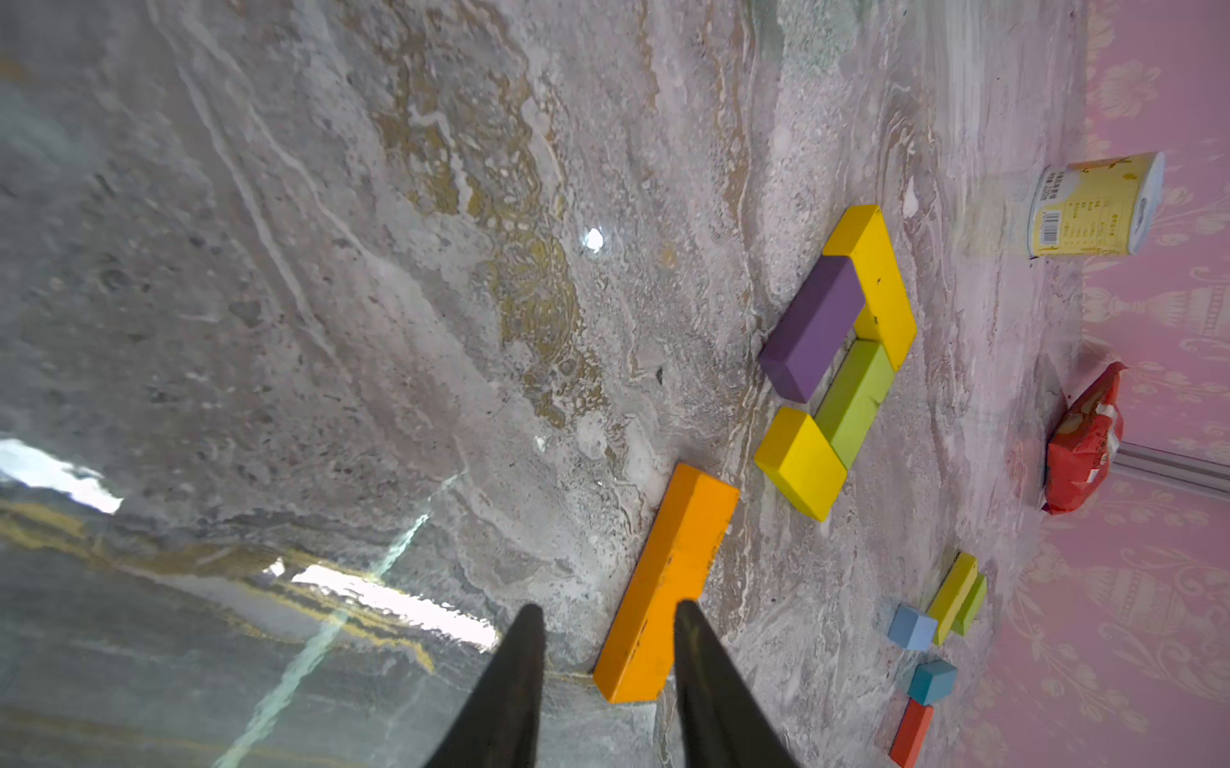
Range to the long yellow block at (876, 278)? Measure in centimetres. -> 21 centimetres
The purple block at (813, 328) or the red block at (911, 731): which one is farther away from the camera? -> the red block
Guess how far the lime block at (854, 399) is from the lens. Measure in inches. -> 9 inches
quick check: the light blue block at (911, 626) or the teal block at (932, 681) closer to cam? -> the light blue block
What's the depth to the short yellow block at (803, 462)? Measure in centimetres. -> 21 centimetres
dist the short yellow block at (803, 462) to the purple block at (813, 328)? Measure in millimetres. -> 61 millimetres
